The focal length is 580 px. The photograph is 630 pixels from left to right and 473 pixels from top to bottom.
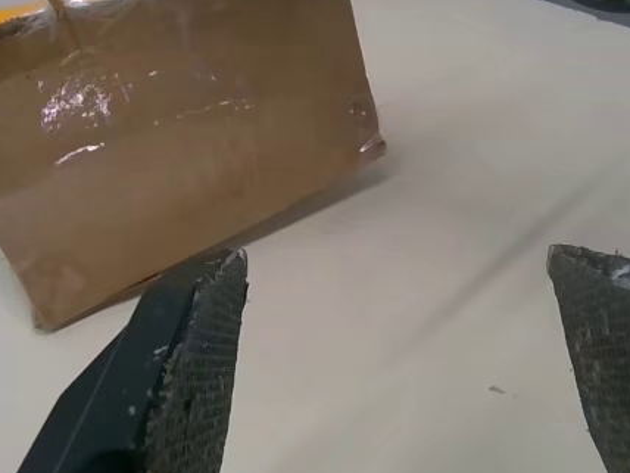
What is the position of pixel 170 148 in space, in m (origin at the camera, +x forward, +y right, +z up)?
(0.281, -0.069, 0.042)

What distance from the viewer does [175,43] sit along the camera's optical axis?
27.4 centimetres

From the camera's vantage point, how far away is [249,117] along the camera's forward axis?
29.6 centimetres

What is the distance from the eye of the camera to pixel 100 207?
10.74 inches

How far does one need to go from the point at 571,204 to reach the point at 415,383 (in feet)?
0.529

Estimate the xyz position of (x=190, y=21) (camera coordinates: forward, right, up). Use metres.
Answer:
(0.275, -0.059, 0.102)

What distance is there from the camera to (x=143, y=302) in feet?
0.259

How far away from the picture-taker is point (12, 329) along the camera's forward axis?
0.919 feet

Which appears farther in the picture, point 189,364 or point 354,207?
point 354,207

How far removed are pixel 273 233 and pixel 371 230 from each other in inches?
2.14

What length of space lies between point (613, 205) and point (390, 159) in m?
0.137

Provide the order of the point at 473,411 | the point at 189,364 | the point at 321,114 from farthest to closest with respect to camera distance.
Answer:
the point at 321,114 > the point at 473,411 > the point at 189,364

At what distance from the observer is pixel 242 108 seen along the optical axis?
29.3 centimetres

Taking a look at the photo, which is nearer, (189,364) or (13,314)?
(189,364)

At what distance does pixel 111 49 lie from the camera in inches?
10.43

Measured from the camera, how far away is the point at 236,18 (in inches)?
11.14

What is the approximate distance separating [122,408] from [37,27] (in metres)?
0.239

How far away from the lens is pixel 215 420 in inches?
3.22

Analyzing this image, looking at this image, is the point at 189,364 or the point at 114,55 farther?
the point at 114,55

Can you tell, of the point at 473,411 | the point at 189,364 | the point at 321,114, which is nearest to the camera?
the point at 189,364

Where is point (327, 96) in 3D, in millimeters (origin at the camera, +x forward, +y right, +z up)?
(314, 7, 76)

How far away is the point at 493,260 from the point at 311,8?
0.162 metres
